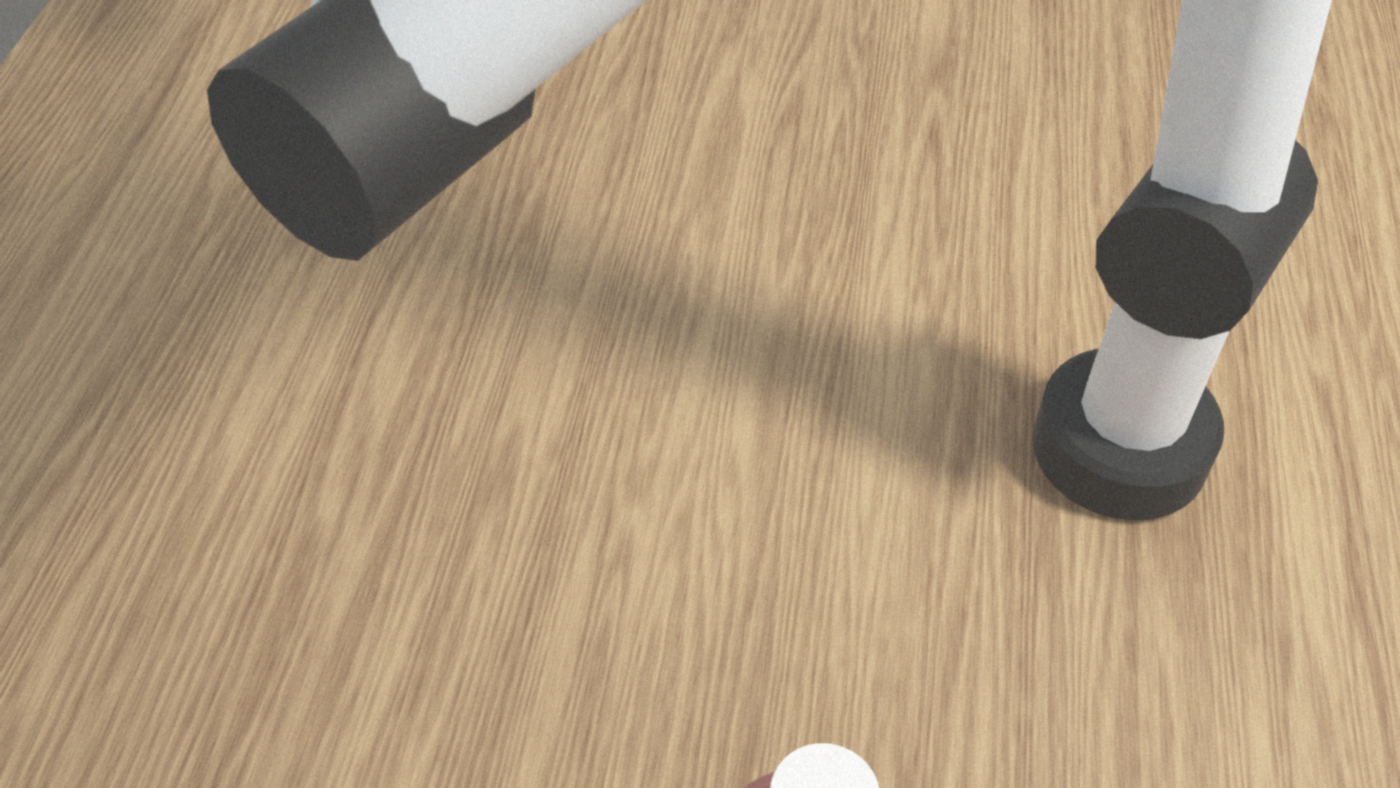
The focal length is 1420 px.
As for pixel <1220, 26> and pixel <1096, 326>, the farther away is pixel <1096, 326>.
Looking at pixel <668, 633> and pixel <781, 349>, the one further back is pixel <781, 349>.
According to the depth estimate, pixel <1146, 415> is 63 cm from the camera.
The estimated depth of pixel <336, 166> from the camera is 38 cm.
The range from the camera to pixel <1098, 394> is 65 cm.
